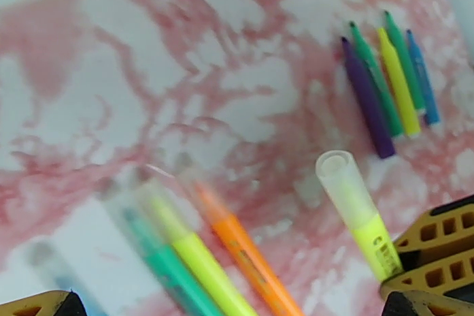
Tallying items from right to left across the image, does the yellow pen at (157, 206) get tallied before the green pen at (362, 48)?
No.
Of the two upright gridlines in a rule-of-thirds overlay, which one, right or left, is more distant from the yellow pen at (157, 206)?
Right.
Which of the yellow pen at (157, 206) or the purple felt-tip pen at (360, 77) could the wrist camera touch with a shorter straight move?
The yellow pen.
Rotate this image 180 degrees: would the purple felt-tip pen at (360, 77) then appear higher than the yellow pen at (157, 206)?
No.
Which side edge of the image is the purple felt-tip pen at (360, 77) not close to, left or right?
Left.
